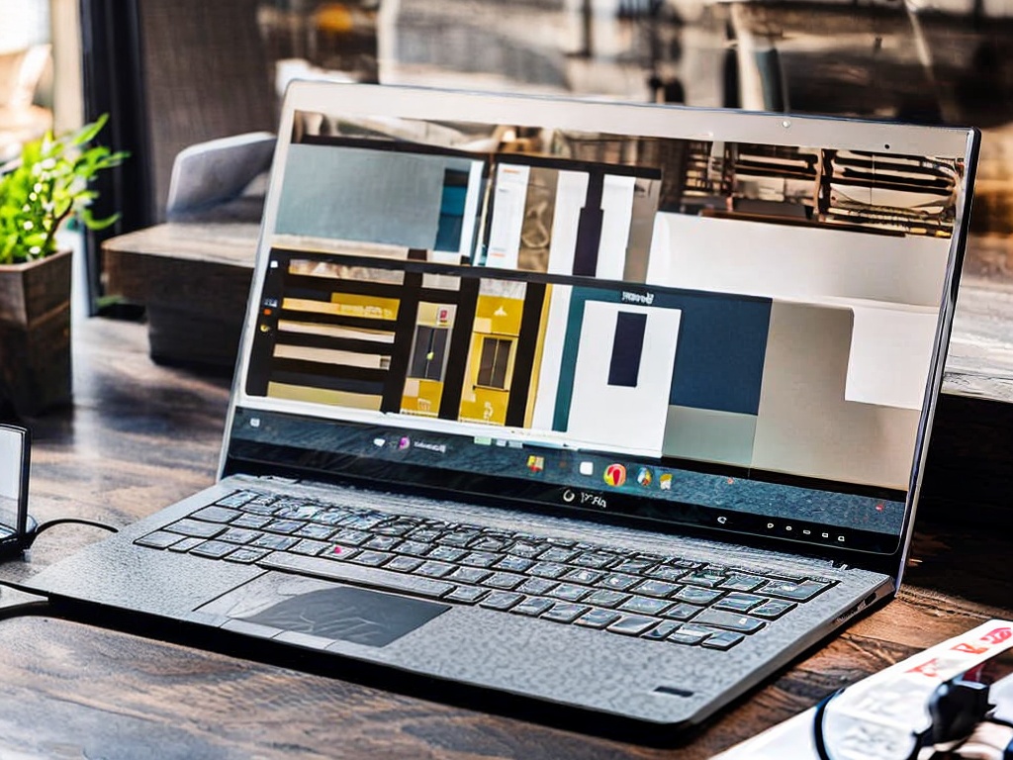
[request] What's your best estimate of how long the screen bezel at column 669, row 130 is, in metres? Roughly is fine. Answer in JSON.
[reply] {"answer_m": 0.28}
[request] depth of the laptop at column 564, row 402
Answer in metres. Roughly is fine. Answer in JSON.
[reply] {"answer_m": 0.80}
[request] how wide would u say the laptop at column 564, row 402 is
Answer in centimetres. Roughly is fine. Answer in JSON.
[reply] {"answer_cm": 27}
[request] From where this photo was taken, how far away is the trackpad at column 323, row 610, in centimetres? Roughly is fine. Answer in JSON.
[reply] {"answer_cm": 71}
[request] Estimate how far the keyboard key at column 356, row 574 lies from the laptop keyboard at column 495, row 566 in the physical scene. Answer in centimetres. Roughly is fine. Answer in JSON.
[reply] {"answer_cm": 5}
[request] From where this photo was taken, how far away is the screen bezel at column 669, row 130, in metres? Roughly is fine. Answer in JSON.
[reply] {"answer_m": 0.81}
